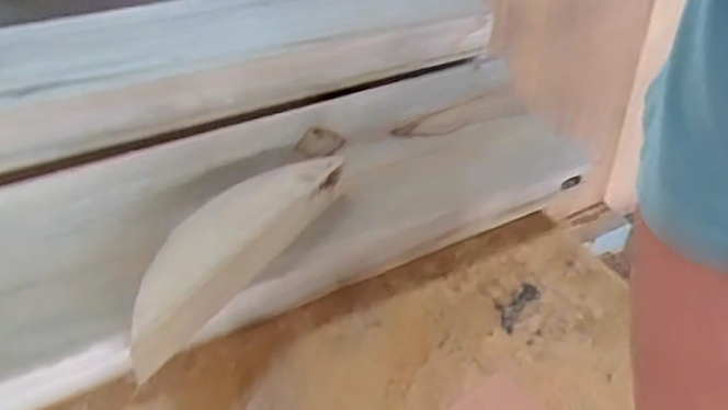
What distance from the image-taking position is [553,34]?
4.477ft

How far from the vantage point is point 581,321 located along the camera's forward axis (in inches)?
23.19

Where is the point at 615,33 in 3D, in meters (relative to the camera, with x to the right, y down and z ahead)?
(0.546, -0.373, 1.451)

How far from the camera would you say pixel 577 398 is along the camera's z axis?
0.53 m

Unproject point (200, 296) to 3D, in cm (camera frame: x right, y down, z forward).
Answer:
(-12.3, 6.8, 50.0)

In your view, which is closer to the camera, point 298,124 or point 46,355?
point 46,355

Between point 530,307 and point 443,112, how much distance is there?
0.25 m

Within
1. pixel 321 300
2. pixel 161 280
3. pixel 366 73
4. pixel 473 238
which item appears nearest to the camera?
pixel 161 280

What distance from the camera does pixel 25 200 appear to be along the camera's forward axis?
1.857 ft

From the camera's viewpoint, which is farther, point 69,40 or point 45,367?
point 69,40

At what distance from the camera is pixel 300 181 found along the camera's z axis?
0.59 metres

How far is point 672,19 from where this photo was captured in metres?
1.48

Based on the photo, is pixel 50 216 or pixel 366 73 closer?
pixel 50 216

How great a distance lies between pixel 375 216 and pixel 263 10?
0.974 feet

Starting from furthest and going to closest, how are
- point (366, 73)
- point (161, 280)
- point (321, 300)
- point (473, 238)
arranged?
point (366, 73), point (473, 238), point (321, 300), point (161, 280)

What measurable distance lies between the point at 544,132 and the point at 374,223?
0.840ft

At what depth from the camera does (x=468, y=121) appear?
0.75 meters

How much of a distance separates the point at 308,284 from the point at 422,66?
325 millimetres

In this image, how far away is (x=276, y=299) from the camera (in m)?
0.57

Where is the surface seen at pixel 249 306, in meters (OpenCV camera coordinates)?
(-0.094, 0.084, 0.551)

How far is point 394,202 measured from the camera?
64.1 cm

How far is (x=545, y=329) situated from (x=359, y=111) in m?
0.29

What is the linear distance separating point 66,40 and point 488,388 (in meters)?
0.56
